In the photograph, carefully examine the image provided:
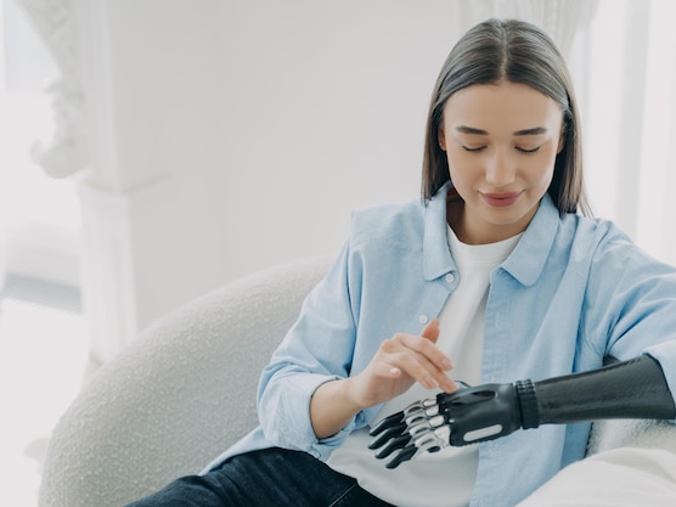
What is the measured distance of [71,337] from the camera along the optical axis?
275 cm

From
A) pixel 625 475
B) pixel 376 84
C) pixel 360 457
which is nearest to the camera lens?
pixel 625 475

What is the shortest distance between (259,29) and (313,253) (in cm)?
50

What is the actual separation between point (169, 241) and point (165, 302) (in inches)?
5.6

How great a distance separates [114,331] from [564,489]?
1611 mm

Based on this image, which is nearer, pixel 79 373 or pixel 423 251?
pixel 423 251

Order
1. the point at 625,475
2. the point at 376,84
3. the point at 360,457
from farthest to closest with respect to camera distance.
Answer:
the point at 376,84 > the point at 360,457 > the point at 625,475

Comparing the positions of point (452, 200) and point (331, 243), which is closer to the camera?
point (452, 200)

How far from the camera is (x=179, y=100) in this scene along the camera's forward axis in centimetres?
244

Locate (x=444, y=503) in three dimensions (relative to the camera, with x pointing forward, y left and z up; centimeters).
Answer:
(133, -12, -29)

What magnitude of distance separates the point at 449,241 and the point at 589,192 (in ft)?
2.20

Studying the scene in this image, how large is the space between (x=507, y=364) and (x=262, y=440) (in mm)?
332

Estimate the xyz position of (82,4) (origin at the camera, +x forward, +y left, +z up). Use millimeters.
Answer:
(2281, 514, 501)

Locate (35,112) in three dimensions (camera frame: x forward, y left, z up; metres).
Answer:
(3.07, 0.82, 0.38)

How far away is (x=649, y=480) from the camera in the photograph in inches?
43.3

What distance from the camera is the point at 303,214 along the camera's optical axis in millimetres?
2505

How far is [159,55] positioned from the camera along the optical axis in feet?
7.80

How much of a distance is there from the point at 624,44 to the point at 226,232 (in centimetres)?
111

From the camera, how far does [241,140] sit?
8.31ft

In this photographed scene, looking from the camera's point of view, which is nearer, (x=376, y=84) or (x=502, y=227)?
(x=502, y=227)

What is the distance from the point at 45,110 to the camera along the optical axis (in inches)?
120

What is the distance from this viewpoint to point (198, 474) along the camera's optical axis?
1440mm

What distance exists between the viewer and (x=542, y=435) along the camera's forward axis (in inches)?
50.9
